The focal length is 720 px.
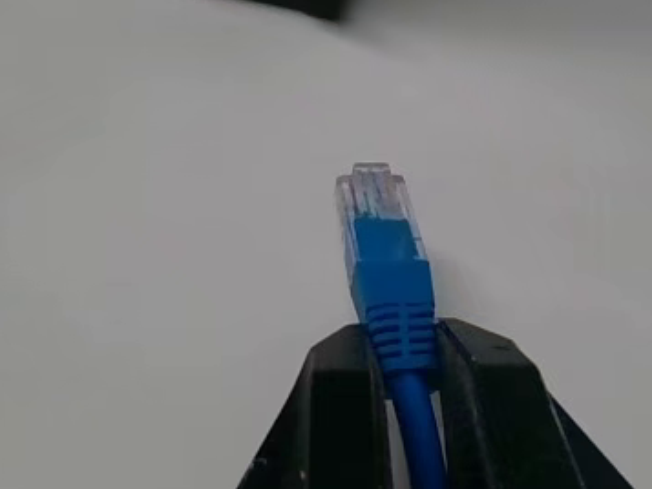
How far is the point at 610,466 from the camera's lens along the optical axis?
0.068 meters

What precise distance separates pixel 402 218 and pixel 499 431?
0.153ft

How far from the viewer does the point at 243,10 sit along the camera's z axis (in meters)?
0.199

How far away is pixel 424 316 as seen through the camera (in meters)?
0.097

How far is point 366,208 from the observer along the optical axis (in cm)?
11.1

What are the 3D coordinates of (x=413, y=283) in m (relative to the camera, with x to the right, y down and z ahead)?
(0.012, 0.005, 0.099)

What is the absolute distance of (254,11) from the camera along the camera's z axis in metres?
0.199

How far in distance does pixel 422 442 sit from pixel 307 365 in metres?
0.017

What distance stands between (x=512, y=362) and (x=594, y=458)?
0.54 inches

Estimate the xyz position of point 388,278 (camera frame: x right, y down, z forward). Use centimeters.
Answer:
(0.9, 0.5, 10.0)

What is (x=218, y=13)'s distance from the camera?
7.80 inches

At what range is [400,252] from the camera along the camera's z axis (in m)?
0.103

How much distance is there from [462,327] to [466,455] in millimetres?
22

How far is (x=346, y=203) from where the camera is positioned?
4.49 inches

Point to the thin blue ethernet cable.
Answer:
[391,322]
